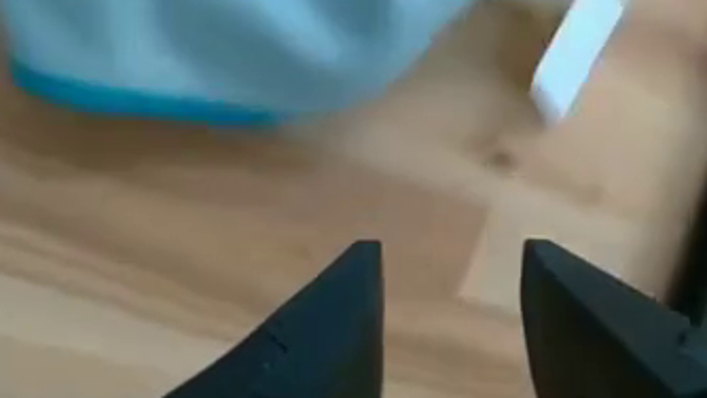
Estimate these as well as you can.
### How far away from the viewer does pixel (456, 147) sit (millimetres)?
Approx. 225 millimetres

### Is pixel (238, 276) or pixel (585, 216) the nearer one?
Pixel (238, 276)

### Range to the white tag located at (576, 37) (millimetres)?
Approx. 234 millimetres

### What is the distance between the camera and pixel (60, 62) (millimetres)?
Approx. 169 millimetres

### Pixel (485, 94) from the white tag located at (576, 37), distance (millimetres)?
Approx. 41 millimetres

